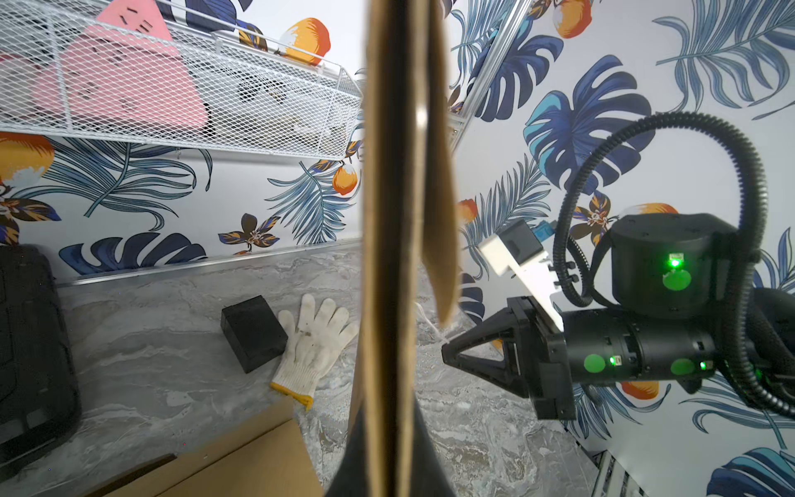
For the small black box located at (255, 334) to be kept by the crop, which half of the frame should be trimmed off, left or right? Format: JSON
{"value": "right"}
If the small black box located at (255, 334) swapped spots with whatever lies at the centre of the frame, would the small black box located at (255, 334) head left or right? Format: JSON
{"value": "right"}
